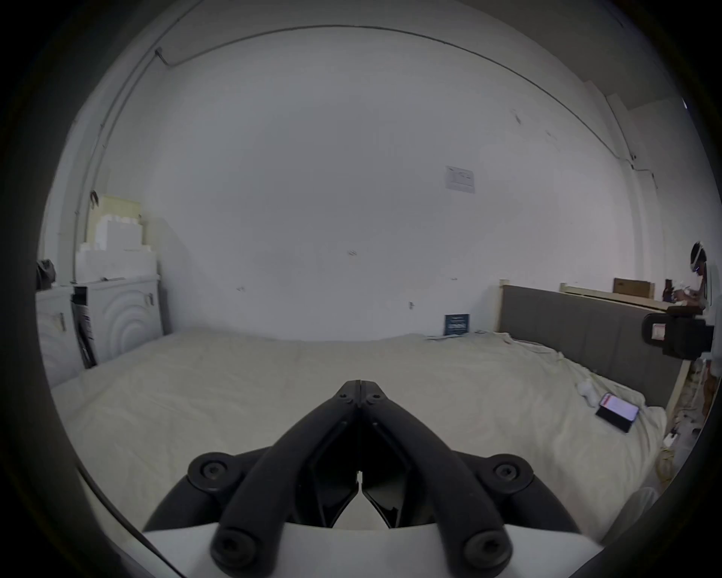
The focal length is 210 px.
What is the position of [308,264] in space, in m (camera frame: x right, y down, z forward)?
(-0.295, -0.139, 1.150)

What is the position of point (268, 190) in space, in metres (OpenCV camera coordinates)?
(-0.557, -0.590, 1.110)

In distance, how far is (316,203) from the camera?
1.12 meters

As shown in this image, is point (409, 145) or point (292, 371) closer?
point (292, 371)

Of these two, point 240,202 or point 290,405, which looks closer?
point 290,405

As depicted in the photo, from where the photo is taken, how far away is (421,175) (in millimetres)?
1112

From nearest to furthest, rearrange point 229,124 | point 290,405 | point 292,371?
point 290,405 < point 292,371 < point 229,124

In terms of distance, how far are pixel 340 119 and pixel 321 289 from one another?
1085mm

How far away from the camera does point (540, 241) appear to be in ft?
3.79

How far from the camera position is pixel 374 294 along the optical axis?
1171 mm

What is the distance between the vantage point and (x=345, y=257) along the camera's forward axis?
1.15m

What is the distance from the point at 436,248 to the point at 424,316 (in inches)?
15.59

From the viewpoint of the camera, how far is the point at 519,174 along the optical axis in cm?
110.2

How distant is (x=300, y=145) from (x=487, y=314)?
1579 millimetres

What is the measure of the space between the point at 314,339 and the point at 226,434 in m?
0.81

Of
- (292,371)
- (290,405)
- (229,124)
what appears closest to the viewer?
(290,405)

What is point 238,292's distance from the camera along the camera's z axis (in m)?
1.16

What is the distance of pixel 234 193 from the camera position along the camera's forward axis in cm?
110.4

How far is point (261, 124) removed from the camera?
105.9 centimetres

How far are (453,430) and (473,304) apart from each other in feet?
3.04

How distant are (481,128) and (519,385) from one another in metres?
1.59

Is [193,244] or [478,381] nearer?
[478,381]

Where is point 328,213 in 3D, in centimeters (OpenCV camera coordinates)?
(-18.8, -42.2, 112.8)
